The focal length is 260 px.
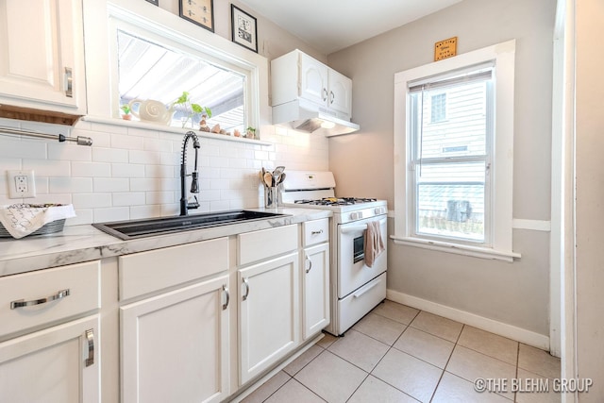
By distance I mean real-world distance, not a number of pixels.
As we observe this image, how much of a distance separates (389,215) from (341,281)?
91cm

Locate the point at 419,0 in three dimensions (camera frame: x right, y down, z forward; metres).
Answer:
(0.91, -1.56, 1.99)

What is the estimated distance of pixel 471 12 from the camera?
76.9 inches

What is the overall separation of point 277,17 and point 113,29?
1.27 meters

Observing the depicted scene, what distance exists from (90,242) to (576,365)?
1838mm

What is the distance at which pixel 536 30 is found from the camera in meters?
1.71

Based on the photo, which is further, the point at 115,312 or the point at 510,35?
the point at 510,35

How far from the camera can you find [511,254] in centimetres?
184

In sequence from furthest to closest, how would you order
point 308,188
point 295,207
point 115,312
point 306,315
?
1. point 308,188
2. point 295,207
3. point 306,315
4. point 115,312

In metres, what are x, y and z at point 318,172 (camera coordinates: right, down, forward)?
(0.17, -0.30, 2.63)

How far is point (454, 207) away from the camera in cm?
210

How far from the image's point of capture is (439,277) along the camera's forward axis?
2.18 meters

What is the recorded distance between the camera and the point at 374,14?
2.15 meters

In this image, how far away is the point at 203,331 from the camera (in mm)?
1134

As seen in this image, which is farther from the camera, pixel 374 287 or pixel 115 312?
pixel 374 287

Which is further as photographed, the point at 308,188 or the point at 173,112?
the point at 308,188

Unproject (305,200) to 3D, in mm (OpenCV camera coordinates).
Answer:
(31, -9, 2402)

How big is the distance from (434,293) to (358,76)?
7.15 ft

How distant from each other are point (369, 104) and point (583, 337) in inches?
86.0

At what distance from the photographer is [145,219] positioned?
1.48 m

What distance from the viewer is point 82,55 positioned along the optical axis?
44.0 inches

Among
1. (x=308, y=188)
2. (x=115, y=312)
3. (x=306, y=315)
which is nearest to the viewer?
(x=115, y=312)

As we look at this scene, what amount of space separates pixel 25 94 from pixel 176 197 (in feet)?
2.68
